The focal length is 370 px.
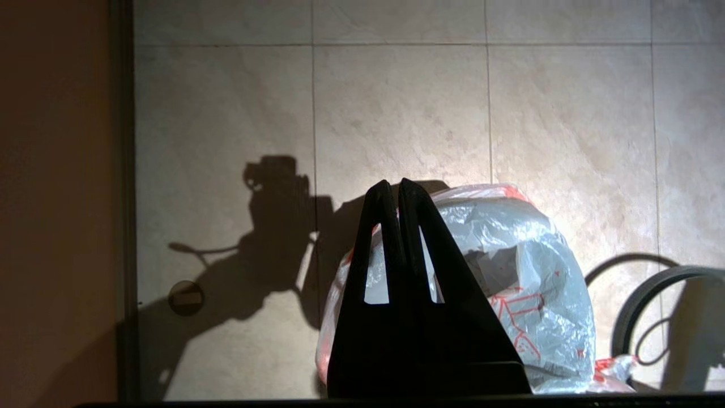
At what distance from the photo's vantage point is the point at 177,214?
2.037ft

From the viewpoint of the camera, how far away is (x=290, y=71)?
2.059 feet

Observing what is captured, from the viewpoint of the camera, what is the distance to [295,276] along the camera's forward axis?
627 mm

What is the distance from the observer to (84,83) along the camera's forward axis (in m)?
0.522

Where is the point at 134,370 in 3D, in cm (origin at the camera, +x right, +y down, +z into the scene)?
(-38.4, 27.5, 61.1)

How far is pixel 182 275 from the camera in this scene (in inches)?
24.44

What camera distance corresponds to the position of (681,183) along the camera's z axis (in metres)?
0.652

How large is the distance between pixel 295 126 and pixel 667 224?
26.81 inches

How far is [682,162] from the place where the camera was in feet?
2.142

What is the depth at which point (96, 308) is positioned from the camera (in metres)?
0.533

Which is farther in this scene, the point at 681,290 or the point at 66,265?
the point at 681,290

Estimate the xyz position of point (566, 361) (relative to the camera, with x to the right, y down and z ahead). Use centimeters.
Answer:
(20.4, 15.5, 36.3)

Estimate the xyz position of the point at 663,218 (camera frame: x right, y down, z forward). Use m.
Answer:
(0.538, 0.021, 0.649)

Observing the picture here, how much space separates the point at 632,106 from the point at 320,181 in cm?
57.4

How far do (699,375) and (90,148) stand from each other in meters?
1.074

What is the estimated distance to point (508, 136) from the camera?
64.1cm

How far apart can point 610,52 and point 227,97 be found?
68.4cm

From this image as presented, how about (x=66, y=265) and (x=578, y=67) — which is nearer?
(x=66, y=265)

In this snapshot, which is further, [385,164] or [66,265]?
[385,164]

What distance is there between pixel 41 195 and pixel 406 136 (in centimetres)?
51.6

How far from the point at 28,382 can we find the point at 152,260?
23.0 centimetres
